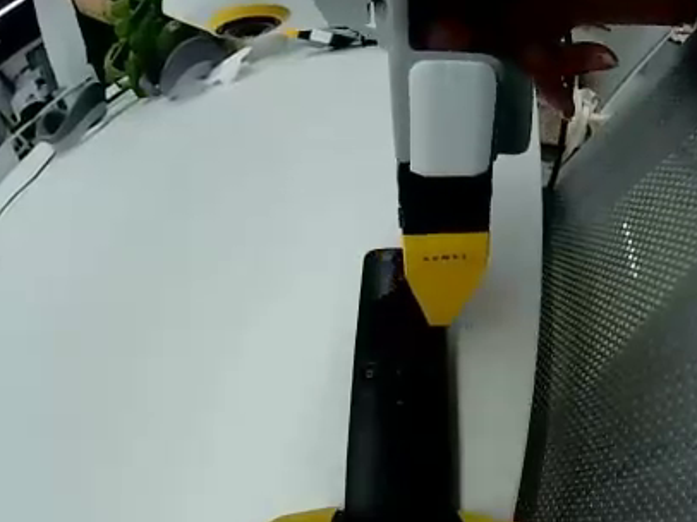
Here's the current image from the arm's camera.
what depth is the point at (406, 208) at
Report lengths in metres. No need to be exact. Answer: 0.10 metres
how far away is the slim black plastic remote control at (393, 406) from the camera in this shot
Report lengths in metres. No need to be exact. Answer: 0.13 metres
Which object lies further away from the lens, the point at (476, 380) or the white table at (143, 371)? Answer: The white table at (143, 371)
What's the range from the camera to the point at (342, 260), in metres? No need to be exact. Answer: 0.19 metres
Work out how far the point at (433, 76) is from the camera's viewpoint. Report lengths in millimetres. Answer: 75 millimetres
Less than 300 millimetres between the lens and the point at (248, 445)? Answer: Yes
